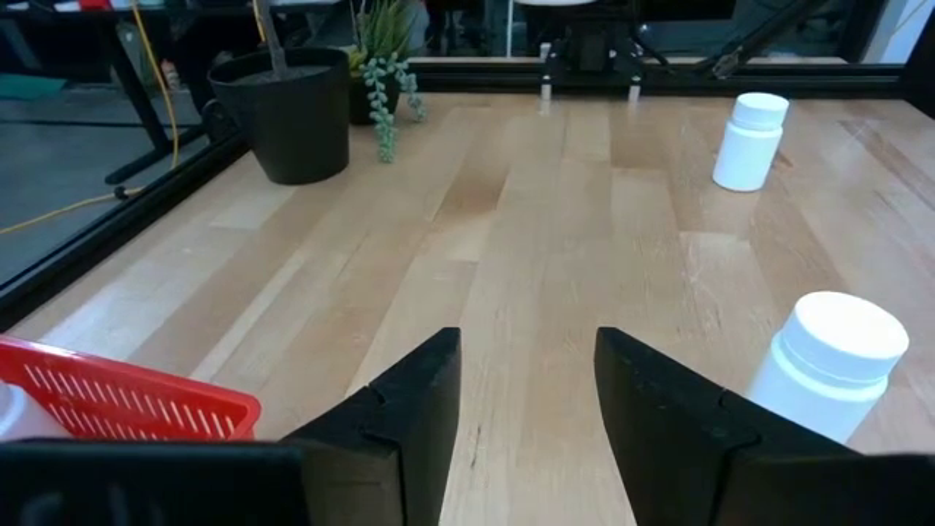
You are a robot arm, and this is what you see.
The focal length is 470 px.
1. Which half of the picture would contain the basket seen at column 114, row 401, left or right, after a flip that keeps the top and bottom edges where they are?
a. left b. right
b. right
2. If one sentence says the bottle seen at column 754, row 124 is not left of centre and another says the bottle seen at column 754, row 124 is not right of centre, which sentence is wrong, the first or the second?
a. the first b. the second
b. the second
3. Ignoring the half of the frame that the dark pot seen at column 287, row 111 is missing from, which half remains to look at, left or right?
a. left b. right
a. left
